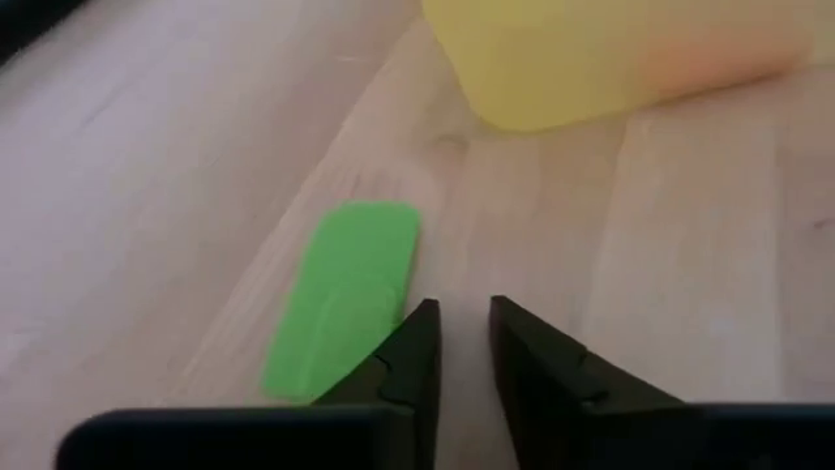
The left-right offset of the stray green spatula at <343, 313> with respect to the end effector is 30 mm to the left.
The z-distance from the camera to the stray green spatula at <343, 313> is 111 mm.
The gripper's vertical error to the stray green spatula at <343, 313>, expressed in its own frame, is 1 mm down.
